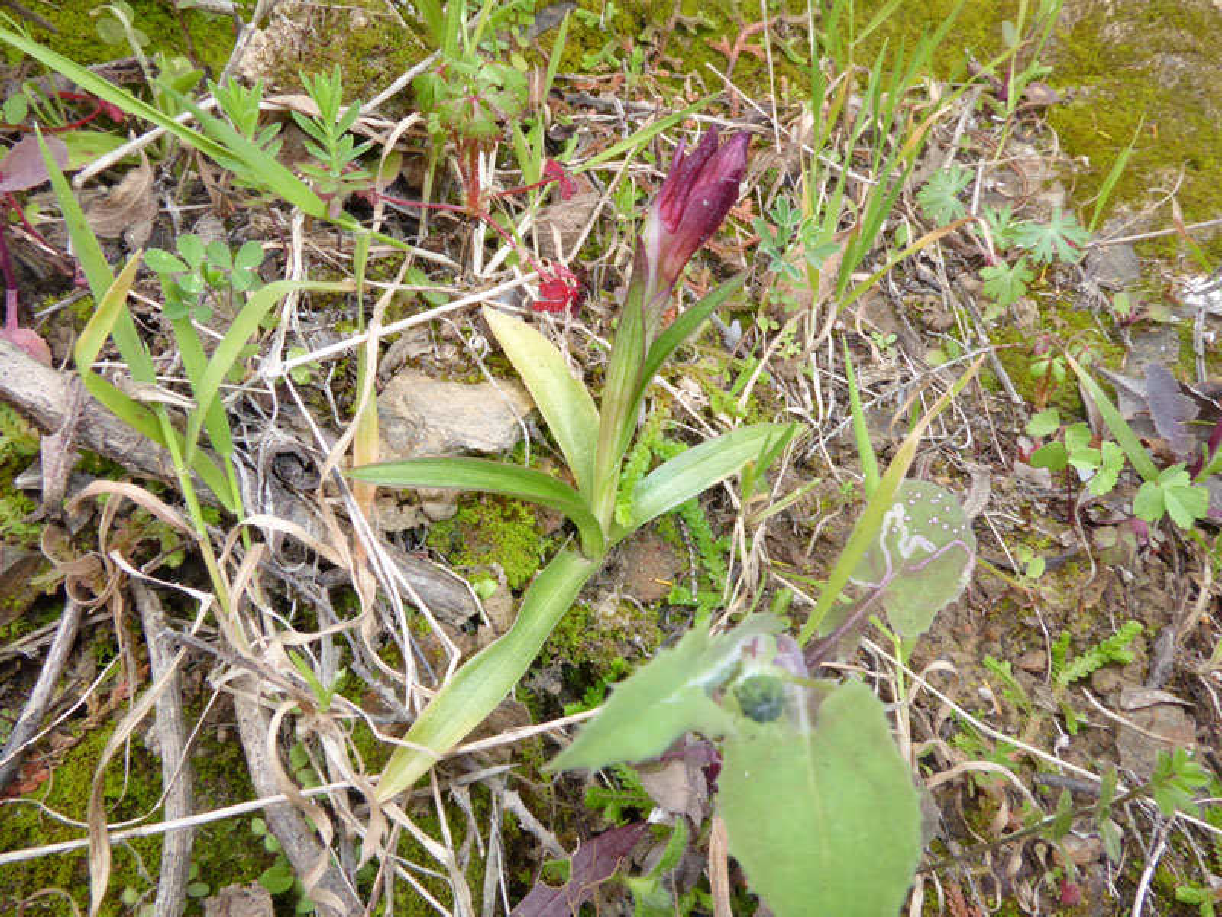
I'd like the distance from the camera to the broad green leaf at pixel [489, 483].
17.1 cm.
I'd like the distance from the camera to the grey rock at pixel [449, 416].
19.1 cm.
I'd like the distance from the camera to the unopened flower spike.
16.4 cm.
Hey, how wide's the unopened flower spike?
Around 1.3 cm across.
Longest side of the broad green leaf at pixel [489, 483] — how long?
close to 5.1 cm
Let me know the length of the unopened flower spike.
My estimate is 4.2 cm.
